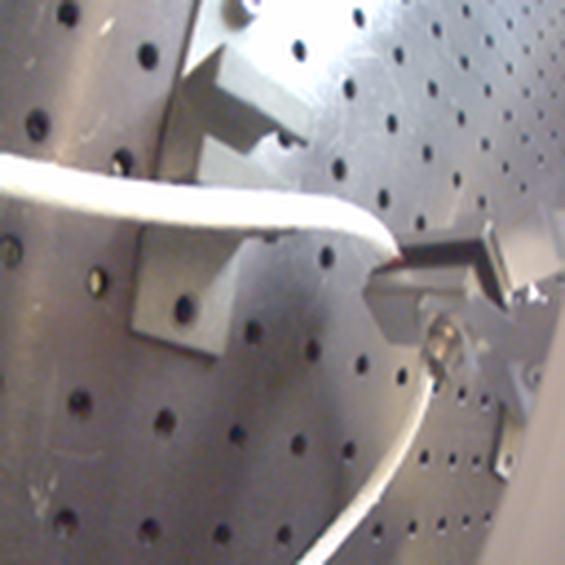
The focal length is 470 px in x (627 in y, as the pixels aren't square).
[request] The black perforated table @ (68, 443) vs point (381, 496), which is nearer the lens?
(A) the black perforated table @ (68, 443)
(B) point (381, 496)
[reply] A
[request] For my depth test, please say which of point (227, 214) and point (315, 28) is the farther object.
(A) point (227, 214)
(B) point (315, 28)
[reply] B
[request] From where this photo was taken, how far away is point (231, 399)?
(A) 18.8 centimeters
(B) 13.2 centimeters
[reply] B
